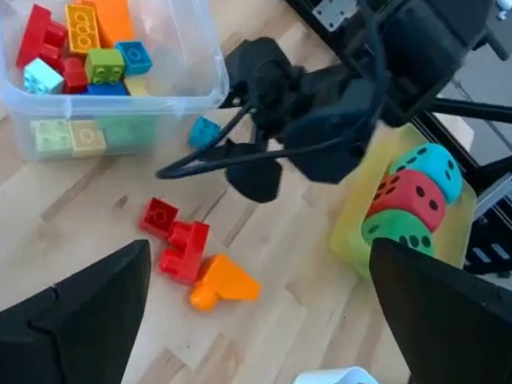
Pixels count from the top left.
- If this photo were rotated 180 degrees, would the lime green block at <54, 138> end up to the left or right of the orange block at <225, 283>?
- right
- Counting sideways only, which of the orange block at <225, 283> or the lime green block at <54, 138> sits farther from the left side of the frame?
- the orange block
